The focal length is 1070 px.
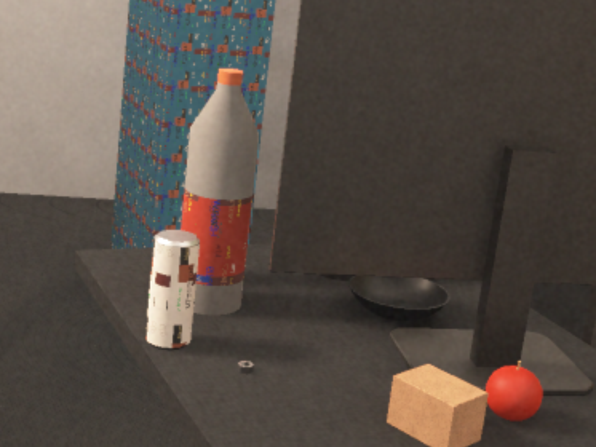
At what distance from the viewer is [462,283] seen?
1.60 metres

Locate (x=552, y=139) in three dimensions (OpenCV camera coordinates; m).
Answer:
(0.298, -0.098, 1.245)

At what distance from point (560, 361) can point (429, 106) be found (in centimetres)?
37.7

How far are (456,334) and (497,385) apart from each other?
0.709 ft

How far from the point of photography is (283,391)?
1191 millimetres

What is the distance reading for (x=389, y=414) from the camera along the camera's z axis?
114.4cm

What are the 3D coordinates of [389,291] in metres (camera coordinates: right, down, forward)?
(0.128, 0.095, 1.504)

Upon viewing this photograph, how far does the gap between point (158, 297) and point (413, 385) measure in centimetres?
31.8

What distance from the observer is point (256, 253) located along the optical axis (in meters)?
1.63

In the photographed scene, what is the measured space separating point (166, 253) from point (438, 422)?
361 mm

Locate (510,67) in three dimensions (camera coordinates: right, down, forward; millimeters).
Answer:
(243, -178, 1207)

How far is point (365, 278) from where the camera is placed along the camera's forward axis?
1.50 metres

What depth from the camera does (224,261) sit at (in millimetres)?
1358

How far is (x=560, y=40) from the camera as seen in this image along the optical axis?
47.56 inches

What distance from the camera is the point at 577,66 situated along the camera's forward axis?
1.22 meters

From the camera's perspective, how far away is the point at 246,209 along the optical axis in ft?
4.46
